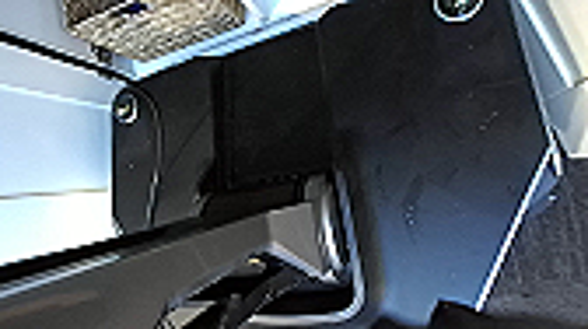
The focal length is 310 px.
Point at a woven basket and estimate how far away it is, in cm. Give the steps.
Pixel: (145, 29)
Edge pixels: (68, 29), (229, 29)
Size in the image = 229 - 68 = 161 px
Actual size ~ 31.8 cm
Distance from the camera = focal length * actual size / size in the image = 310 * 31.8 / 161 = 61.2 cm
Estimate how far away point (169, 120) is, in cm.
52.3
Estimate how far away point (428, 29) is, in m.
0.38
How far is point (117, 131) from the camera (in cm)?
56.5
